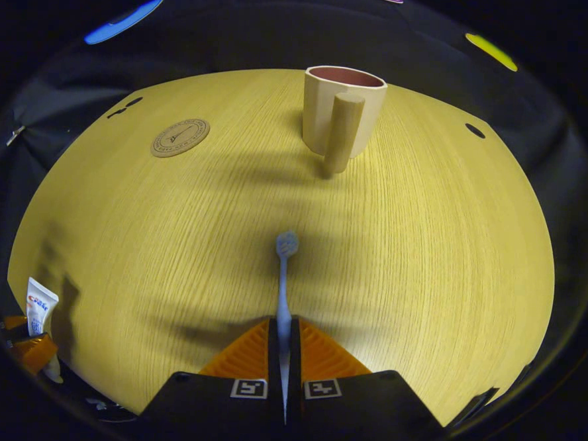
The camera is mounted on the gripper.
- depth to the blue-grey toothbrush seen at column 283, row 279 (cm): 16
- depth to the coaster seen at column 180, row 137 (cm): 26
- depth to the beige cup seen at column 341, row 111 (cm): 13
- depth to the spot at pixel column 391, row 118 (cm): 28
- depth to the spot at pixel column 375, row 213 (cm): 19
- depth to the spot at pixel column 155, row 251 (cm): 17
